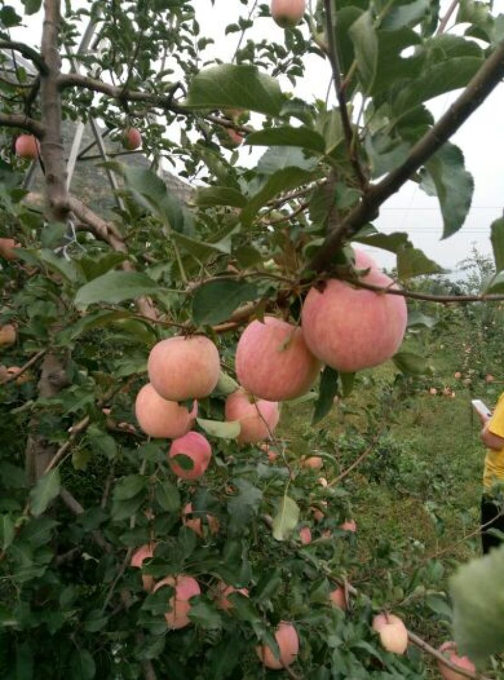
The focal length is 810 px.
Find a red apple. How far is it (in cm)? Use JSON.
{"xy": [355, 321], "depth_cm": 74.3}
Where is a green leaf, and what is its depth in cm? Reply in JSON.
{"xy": [450, 186], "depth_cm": 65.1}
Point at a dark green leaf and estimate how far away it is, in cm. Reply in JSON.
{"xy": [235, 89], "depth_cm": 64.5}
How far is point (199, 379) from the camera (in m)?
0.887
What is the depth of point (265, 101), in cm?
65.9
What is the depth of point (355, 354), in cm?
75.6
